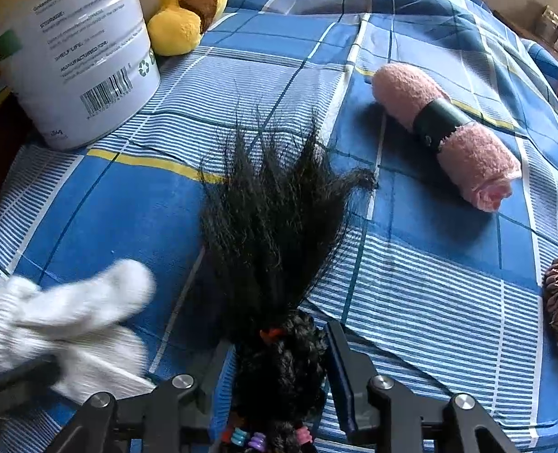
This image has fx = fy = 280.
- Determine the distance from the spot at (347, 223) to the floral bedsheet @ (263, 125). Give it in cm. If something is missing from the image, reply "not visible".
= not visible
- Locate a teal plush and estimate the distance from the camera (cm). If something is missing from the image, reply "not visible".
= not visible
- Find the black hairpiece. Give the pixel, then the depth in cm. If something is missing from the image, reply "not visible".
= (278, 231), 10.8 centimeters
